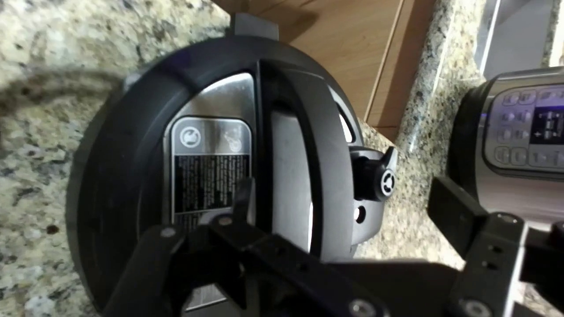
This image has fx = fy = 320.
**How wide is the label at column 210, row 146, for grasping purposes? Use centimeters. Write numbers in words.**
Four centimetres.

**Work out how far the label at column 210, row 146 is from the camera's viewpoint. Use centimeters. Write numbers in words.**
Eighteen centimetres.

